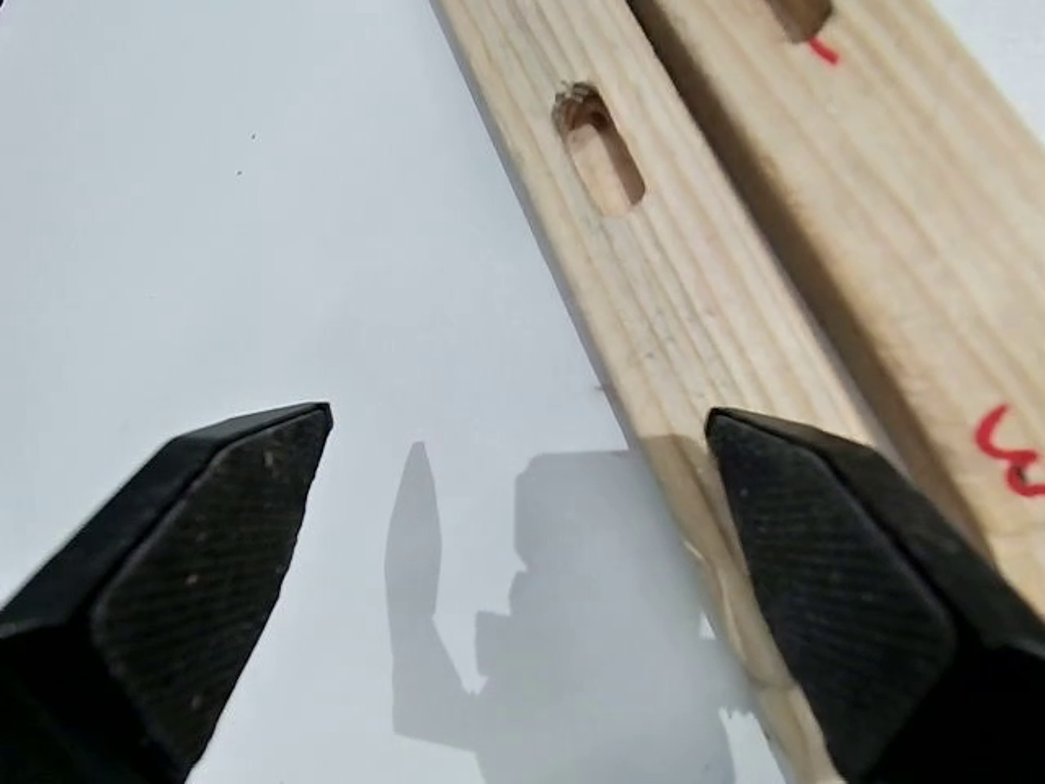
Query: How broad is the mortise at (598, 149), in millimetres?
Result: 12
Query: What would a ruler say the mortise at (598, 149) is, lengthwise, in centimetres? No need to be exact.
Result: 3
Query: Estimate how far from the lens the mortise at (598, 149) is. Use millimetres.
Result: 114
